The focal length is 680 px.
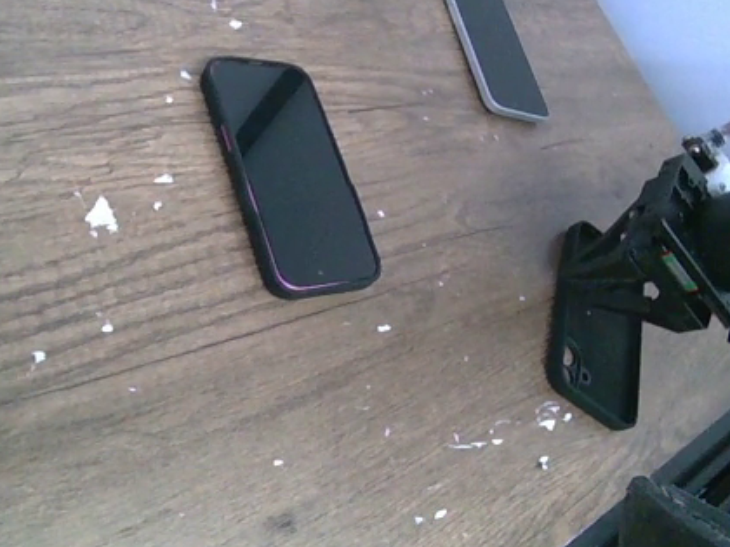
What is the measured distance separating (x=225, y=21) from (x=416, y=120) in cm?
15.0

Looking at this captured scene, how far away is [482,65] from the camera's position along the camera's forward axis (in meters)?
0.555

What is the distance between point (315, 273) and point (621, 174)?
14.63 inches

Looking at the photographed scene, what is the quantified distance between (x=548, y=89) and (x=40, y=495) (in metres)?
0.522

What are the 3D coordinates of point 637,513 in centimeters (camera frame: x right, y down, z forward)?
(3.6, 3.2, 9.4)

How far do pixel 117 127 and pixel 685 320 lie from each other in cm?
34.6

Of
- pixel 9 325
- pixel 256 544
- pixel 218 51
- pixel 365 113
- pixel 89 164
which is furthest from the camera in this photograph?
pixel 365 113

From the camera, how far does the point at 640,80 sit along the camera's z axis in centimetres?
72.9

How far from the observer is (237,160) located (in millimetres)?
369

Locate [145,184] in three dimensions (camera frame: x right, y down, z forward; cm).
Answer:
(-11.3, -4.6, 34.2)

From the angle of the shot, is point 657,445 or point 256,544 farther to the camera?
point 657,445

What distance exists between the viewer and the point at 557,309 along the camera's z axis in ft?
1.605

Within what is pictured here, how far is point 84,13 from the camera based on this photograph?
1.194 feet

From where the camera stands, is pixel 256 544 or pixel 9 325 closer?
pixel 9 325

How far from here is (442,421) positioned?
0.392 m

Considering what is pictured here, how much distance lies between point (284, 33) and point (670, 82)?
49.6 cm

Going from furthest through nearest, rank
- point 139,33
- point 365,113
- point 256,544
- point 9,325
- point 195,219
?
1. point 365,113
2. point 139,33
3. point 195,219
4. point 256,544
5. point 9,325

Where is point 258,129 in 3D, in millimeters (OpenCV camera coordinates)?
(-62, -82, 386)

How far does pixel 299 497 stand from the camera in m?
0.322

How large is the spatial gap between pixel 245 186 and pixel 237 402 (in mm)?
117

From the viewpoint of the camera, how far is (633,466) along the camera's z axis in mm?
471

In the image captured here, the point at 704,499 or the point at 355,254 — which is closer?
the point at 355,254

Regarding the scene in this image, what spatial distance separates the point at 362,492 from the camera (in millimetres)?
342
